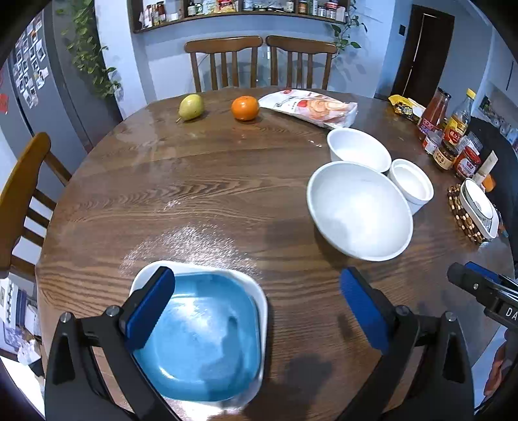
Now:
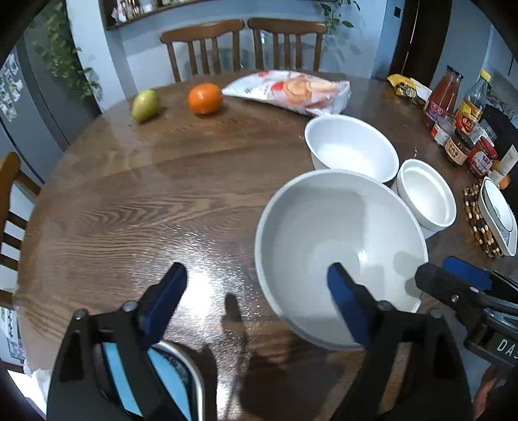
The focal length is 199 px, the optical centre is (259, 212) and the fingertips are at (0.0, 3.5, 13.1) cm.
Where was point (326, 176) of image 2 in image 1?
[344, 165]
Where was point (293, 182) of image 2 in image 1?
[322, 168]
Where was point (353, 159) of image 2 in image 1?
[360, 157]
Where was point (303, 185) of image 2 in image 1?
[328, 171]
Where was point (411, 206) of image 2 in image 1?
[400, 187]
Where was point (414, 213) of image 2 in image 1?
[402, 193]
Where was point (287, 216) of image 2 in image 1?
[319, 189]
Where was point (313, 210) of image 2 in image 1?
[334, 188]
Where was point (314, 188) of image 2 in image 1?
[335, 173]
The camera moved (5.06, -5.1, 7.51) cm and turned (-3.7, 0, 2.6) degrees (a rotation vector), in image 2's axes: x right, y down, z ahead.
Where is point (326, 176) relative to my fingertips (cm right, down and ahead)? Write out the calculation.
Match in image 1: (344, 165)
Lens distortion: too large to triangulate
Estimated depth ≈ 15.8 cm
Right of the camera ≈ 5.6 cm
Down from the camera ≈ -3.0 cm
Offset = (right, down, depth) − fingertips = (5.6, -3.0, 15.8) − (0.0, 3.5, 13.1) = (5.6, -6.5, 2.7) cm
Would closing now pinch that exact spot? no
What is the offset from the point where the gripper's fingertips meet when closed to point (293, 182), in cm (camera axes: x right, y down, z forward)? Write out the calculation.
Match in image 1: (322, 168)
Lens distortion: too large to triangulate
Estimated depth ≈ 15.1 cm
Right of the camera = (x − centre x) × depth / focal length = (293 − 259) × 15.1 / 199 = 2.6 cm
Down from the camera = (y − centre y) × depth / focal length = (182 − 212) × 15.1 / 199 = -2.3 cm
Offset = (right, down, depth) − fingertips = (2.6, -2.3, 15.1) − (0.0, 3.5, 13.1) = (2.6, -5.8, 2.0) cm
Would closing now pinch that exact spot? no
